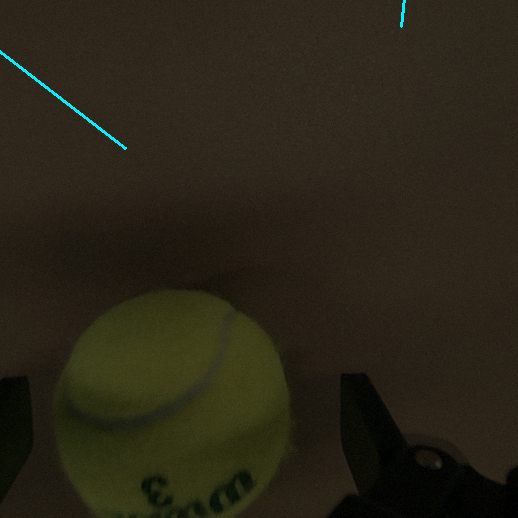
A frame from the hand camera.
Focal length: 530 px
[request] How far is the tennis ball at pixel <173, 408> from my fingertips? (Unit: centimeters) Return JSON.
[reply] {"result_cm": 3.6}
